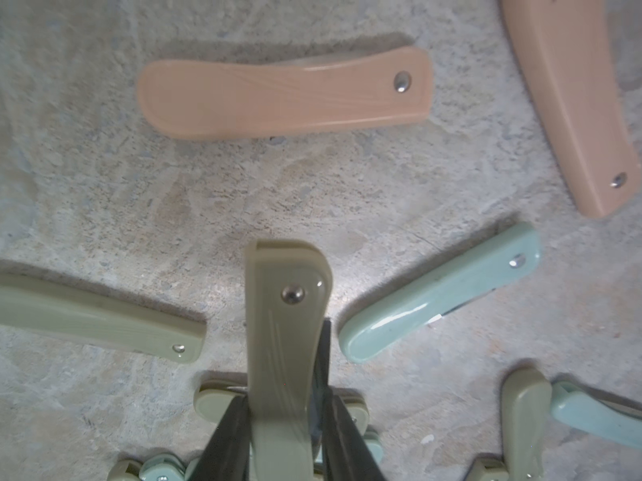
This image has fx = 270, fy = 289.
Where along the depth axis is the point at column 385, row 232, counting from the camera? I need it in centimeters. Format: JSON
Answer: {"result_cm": 12.3}
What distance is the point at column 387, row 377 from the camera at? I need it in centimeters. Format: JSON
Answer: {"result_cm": 15.5}
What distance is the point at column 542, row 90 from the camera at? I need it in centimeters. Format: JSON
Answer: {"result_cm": 10.7}
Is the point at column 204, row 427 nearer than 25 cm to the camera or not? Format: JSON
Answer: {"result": true}
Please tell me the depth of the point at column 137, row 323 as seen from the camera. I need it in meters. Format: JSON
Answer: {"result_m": 0.111}
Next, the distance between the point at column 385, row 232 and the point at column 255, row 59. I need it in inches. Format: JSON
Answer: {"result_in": 3.2}
